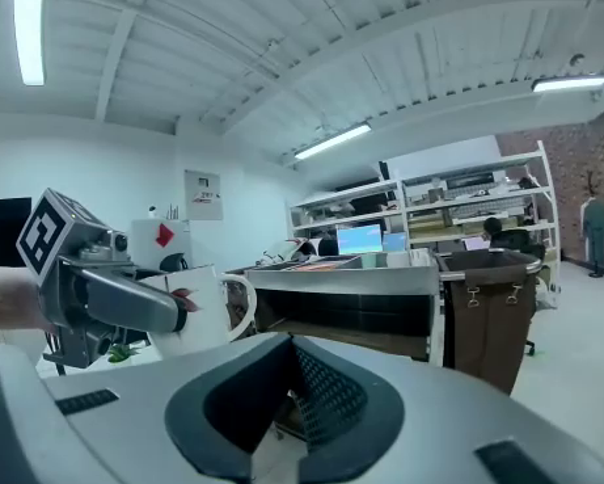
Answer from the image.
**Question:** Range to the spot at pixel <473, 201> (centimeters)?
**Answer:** 194.2 cm

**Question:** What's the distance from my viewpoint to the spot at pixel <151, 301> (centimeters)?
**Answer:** 10.2 cm

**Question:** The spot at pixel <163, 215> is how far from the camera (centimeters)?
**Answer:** 187.8 cm

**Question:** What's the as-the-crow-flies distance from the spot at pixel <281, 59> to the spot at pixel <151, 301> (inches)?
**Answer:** 86.4 in

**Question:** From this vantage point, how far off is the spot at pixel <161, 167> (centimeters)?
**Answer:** 187.1 cm

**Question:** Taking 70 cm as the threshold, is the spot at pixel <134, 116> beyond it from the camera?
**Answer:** yes

